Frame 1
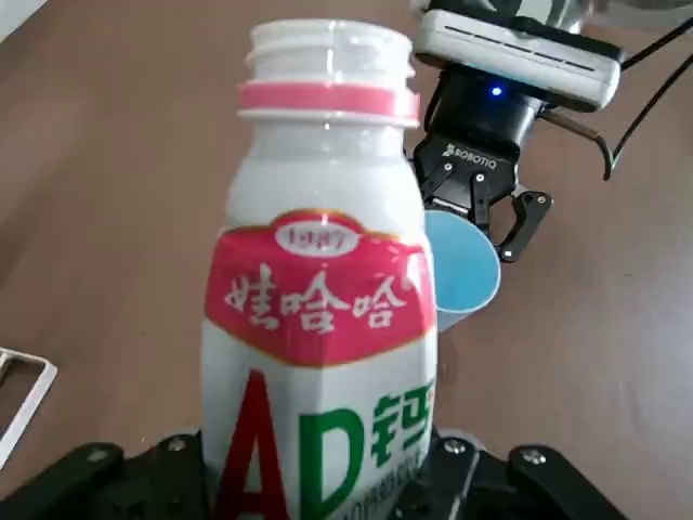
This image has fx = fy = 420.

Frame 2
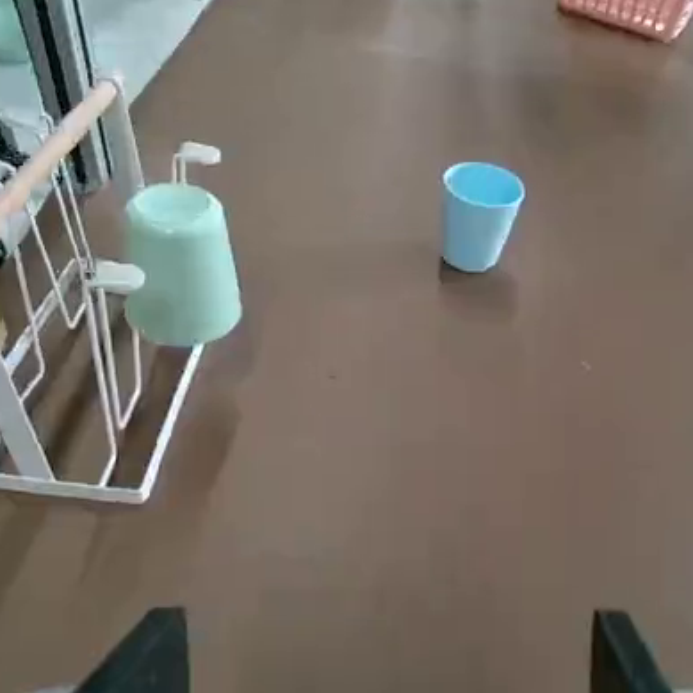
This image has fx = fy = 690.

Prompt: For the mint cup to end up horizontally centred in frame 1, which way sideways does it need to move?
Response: Left

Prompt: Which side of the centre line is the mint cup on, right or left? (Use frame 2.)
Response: Left

